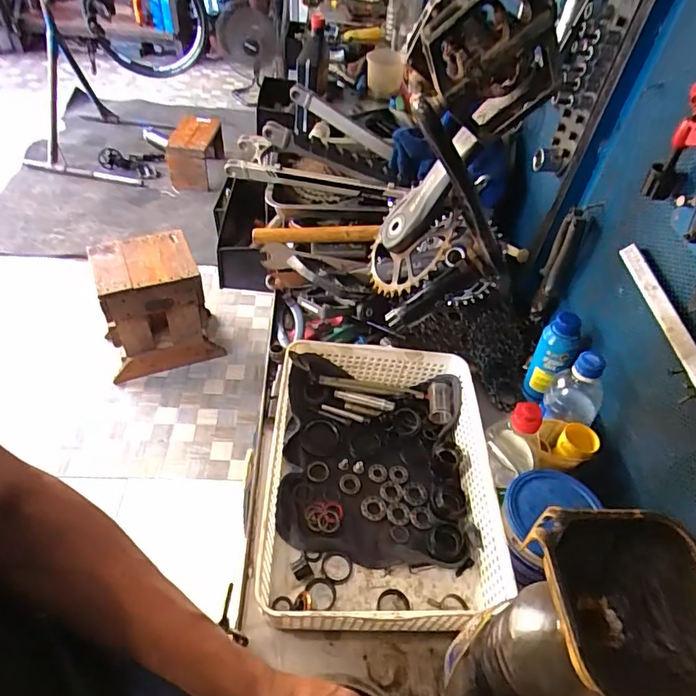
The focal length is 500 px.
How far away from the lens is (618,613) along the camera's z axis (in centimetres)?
28.5

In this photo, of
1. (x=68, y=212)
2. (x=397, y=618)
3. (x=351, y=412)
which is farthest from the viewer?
(x=68, y=212)

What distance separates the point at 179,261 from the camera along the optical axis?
1563mm

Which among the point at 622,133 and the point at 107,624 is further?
the point at 622,133

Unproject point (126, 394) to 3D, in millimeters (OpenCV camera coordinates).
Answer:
(-754, 157, 1695)

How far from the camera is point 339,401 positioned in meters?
0.679

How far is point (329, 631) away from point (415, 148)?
0.756 metres

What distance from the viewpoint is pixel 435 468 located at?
2.017 feet

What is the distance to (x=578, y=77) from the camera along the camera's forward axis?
2.075 feet

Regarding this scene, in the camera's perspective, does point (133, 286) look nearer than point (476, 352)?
No

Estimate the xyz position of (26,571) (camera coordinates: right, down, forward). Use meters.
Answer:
(-0.227, 0.158, 0.352)

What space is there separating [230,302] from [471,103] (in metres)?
1.743

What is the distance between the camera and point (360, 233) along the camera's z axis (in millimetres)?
869

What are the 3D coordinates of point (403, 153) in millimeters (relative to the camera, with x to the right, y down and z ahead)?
(99, -349, 893)

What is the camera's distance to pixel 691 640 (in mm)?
261

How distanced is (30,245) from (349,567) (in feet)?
7.132

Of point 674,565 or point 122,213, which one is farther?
point 122,213

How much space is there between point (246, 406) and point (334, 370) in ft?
3.517

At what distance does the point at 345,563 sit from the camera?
1.790 feet

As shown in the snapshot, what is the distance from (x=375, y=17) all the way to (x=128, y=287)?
134.2cm

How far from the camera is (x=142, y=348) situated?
168.6 cm

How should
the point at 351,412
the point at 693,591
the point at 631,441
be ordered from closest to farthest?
1. the point at 693,591
2. the point at 631,441
3. the point at 351,412

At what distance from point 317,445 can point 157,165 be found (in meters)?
2.356
